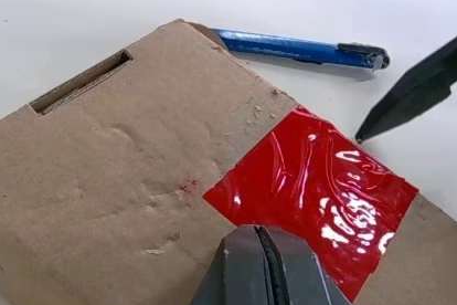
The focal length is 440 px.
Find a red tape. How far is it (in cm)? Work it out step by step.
Location: (308, 182)
Edges: (250, 151), (385, 245)
Size in pixels = sqrt((385 - 250)^2 + (245 - 151)^2) = 165 px
True size ≈ 4.5 cm
Distance = focal length * true size / size in pixels = 440 * 4.5 / 165 = 12.0 cm
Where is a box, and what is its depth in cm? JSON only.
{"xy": [82, 216], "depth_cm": 9.8}
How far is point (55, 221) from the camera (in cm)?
9.5
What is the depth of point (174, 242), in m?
0.102
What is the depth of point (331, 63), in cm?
24.7
